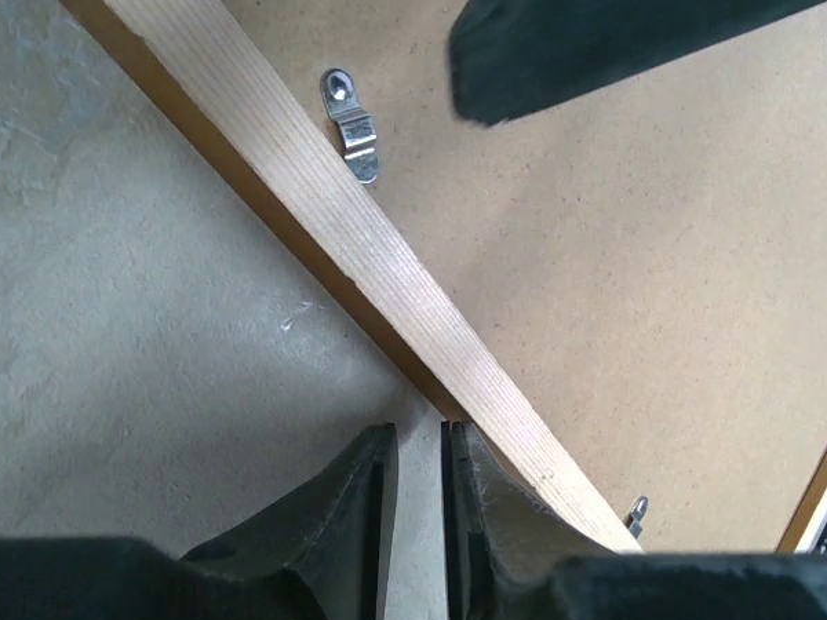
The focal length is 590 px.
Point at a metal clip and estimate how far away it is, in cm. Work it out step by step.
Location: (342, 104)
Edge pixels: (333, 68), (373, 180)
Size in the image = √((373 − 333)² + (180 − 68)²) = 119 px
Actual size ≈ 2.3 cm
Depth = focal length × actual size / size in the image = 590 × 2.3 / 119 = 11.4 cm
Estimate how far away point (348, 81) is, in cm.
12.0
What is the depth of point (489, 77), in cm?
7.8
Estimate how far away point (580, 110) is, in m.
0.161
